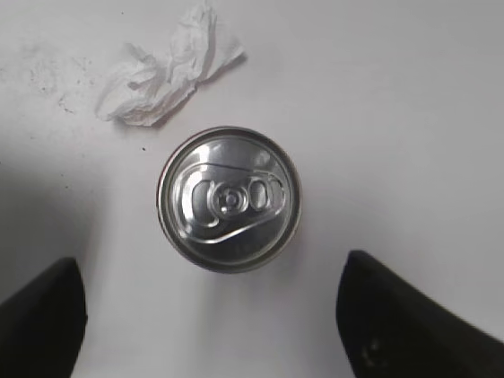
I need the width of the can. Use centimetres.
About 5.3 centimetres, judging by the image.
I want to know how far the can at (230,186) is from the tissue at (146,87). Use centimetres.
Around 13.1 centimetres, point to point.
